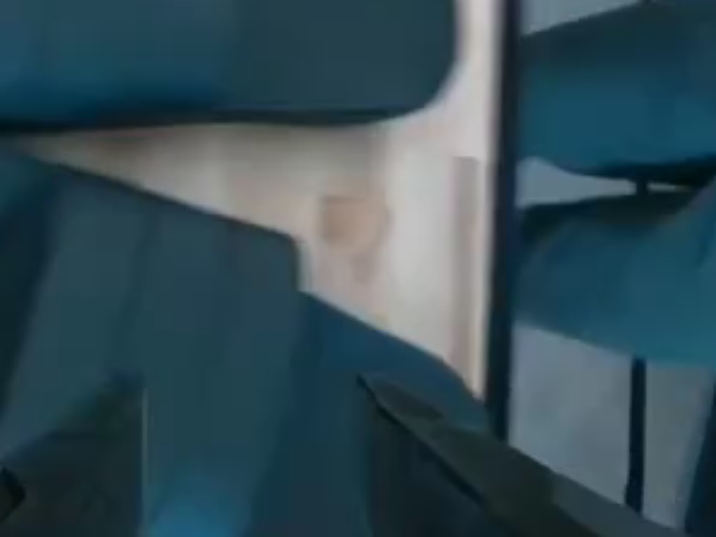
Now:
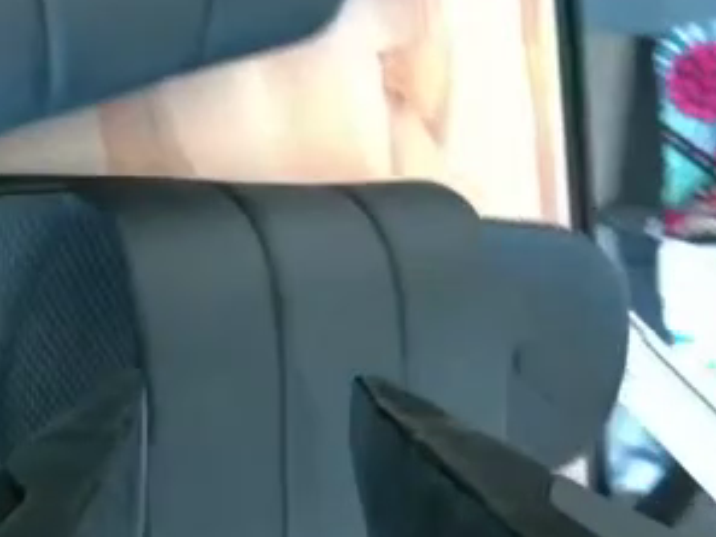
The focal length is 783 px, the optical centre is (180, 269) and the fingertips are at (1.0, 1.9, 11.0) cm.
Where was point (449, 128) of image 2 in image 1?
[375, 272]
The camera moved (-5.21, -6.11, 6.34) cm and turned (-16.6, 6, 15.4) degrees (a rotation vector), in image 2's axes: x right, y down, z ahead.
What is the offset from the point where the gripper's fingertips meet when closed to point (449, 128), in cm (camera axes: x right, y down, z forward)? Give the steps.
Match in image 1: (375, 272)
Lens distortion: small
Corrected for the turn = (375, 272) rotated by (16.6, -6, -15.4) degrees = (260, 0)
Disparity in x = 260 − 449 = -189 px
Pixels from centre = 260 − 180 = 80 px
Depth = (focal length × move right − pixels from centre × move ahead) / disparity = (783 × (-5.21) − 80 × 6.34) / (-189) = (-4079.43 − 507.2) / (-189) = -4586.63 / (-189) = 24.3 cm
Right of the camera = (x − centre x) × depth / focal length = (449 − 180) × 24.3 / 783 = 8.3 cm
Down from the camera = (y − centre y) × depth / focal length = (128 − 269) × 24.3 / 783 = -4.4 cm
From the fingertips = (right, down, depth) − fingertips = (8.3, -4.4, 24.3) − (1.0, 1.9, 11.0) = (7.3, -6.3, 13.3) cm
Between the fingers? no
